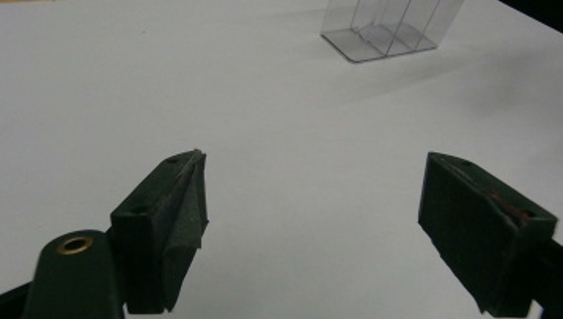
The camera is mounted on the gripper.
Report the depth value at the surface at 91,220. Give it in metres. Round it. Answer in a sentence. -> From where the picture was taken, the surface at 91,220 is about 0.17m away.
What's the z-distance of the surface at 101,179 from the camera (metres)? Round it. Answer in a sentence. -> The distance from the camera to the surface at 101,179 is 0.19m.
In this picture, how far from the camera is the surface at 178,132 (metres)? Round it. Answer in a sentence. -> Relative to the camera, the surface at 178,132 sits at a depth of 0.22m.
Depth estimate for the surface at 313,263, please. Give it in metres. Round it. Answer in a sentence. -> The z-distance from the camera to the surface at 313,263 is 0.18m.
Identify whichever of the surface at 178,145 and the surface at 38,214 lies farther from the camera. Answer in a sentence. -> Of the surface at 178,145 and the surface at 38,214, the camera is farther from the surface at 178,145.
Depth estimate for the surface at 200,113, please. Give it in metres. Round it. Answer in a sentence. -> The surface at 200,113 has a depth from the camera of 0.24m.
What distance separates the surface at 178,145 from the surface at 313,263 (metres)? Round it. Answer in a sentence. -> The straight-line distance between the surface at 178,145 and the surface at 313,263 is 0.11m.
